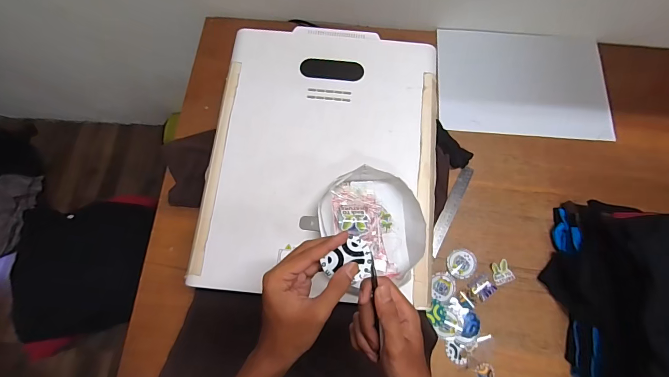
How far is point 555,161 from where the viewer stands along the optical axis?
78.7cm

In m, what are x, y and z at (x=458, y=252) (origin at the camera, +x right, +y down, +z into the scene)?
(0.265, 0.137, 0.725)

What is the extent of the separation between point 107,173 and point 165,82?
0.543 metres

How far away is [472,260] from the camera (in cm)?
71.7

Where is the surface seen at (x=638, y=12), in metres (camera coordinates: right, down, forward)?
(0.805, -0.466, 0.896)

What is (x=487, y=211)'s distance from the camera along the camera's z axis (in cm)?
74.7

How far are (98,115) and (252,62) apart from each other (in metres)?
1.467

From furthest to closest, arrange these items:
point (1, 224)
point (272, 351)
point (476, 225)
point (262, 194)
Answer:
point (1, 224)
point (476, 225)
point (262, 194)
point (272, 351)

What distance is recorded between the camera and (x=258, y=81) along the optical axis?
2.132ft

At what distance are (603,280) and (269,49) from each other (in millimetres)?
773

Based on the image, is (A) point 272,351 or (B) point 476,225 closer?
(A) point 272,351

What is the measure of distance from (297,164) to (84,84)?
1594mm

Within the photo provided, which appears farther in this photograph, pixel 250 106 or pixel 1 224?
pixel 1 224

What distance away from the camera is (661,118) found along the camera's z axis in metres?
0.872

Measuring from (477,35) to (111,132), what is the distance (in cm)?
171.7

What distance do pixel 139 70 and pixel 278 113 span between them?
141.2cm

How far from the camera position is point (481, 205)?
2.466 ft

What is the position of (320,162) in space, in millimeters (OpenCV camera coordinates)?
(-26, -46, 610)

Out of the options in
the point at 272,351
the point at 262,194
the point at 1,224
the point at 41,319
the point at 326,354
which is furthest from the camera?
the point at 1,224

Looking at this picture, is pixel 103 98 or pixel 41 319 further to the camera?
pixel 103 98

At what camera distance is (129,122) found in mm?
1775

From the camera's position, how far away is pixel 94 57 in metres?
1.540

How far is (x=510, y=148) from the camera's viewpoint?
809mm
